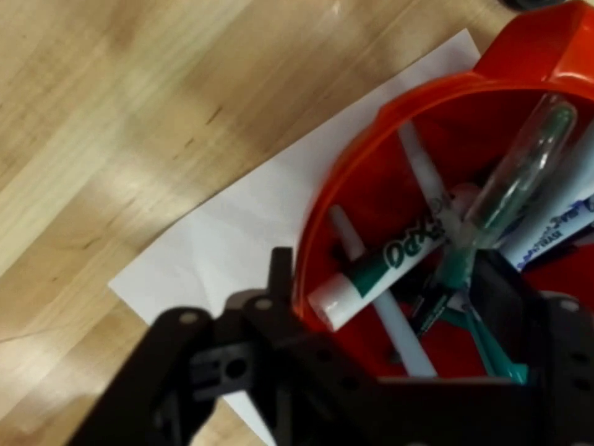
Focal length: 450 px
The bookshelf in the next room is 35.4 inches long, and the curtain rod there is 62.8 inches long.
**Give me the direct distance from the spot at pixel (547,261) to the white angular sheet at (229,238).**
Roughly 0.15 meters.

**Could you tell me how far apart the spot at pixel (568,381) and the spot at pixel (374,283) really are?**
Roughly 0.10 meters.

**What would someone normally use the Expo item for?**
It is normally used for writing or drawing on a whiteboard.

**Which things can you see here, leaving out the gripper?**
Red container, markers and pens, white paper, wooden surface

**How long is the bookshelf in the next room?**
35.4 inches

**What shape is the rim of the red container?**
Rounded, roughly circular

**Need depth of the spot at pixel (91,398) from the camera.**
Roughly 0.27 meters.

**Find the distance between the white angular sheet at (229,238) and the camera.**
Roughly 0.23 meters.

